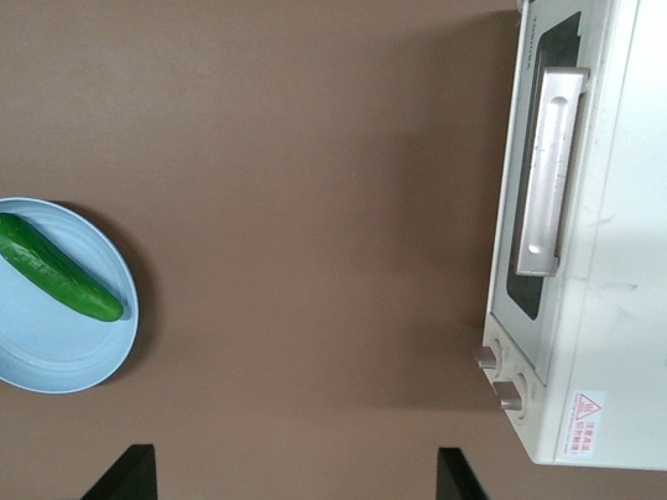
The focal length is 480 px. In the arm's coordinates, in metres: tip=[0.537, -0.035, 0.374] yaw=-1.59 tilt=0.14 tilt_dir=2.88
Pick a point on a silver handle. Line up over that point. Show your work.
Silver handle: at (562, 84)
Where the gripper would land: (340, 241)
Offset right in the image ≈ 0.147 m
Offset up in the image ≈ 0.132 m
Image right, in the arm's axes = (cos(yaw), sin(yaw)) = (cos(-1.59), sin(-1.59)) = (-0.019, -1.000)
Image up, in the arm's axes = (-sin(yaw), cos(yaw)) = (1.000, -0.019)
Move = offset right × image right + offset up × image up = 0.147 × (-0.019, -1.000) + 0.132 × (1.000, -0.019) = (0.129, -0.150) m
Goal = tip + move = (0.537, -0.035) + (0.129, -0.150) = (0.666, -0.185) m
Distance to move = √(0.129² + (-0.150)²) = 0.198 m
Lined up before the move (within 0.02 m)? 0.198 ≥ 0.02, so no
